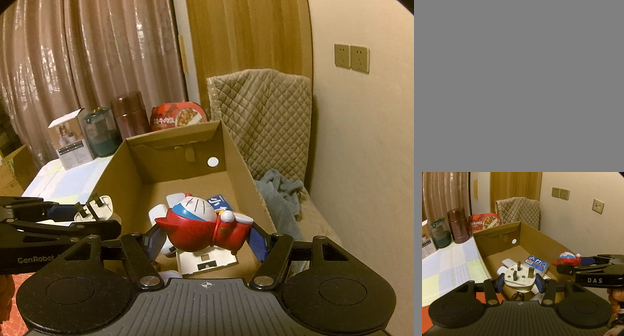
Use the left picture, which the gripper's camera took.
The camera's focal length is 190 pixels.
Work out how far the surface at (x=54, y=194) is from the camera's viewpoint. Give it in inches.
19.1 inches.
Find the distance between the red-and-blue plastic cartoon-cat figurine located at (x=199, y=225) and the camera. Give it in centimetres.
12.2 centimetres.
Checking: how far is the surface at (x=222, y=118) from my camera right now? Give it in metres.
0.662 metres.
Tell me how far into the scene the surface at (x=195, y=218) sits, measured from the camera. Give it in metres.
0.124 metres.
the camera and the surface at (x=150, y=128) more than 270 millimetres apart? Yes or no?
Yes.
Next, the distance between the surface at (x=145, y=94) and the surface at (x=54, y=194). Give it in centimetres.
110.3 centimetres.
